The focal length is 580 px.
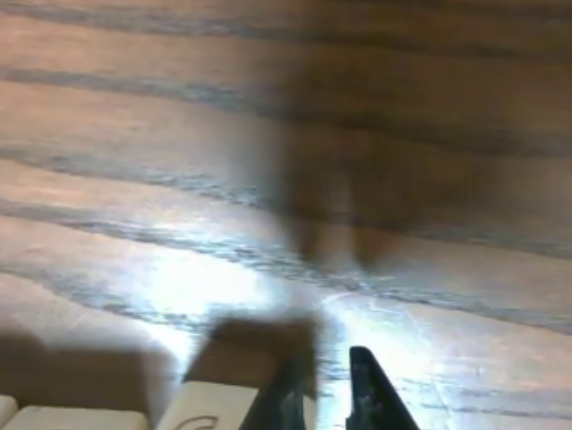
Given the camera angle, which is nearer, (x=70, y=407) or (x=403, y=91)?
(x=403, y=91)

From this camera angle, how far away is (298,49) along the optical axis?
10.4cm

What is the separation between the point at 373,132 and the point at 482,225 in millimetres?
27

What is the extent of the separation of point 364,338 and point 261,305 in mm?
22

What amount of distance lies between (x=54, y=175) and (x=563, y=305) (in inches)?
4.09

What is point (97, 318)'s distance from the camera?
0.412ft

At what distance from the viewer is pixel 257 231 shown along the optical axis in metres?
0.115

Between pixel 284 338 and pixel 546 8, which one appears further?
pixel 284 338

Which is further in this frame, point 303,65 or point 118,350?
point 118,350

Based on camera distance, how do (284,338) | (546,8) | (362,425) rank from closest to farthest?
(362,425), (546,8), (284,338)

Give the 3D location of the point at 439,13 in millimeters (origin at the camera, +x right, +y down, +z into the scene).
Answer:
(27, -35, 99)

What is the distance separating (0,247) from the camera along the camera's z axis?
124mm

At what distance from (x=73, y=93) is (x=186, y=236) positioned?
3.5 centimetres

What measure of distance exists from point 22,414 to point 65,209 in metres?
0.048

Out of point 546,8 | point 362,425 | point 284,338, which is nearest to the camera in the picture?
point 362,425

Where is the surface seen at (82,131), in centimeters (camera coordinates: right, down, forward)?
(-4.0, -1.7, 11.4)

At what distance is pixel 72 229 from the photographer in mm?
120

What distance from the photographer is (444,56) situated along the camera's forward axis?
101mm

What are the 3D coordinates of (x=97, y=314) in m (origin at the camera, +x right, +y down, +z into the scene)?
(-0.040, 0.021, 0.125)

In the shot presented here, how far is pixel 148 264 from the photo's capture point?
12.0cm

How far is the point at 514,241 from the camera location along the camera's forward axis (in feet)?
0.356

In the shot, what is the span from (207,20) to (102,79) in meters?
0.024

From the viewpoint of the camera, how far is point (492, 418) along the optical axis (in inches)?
4.70
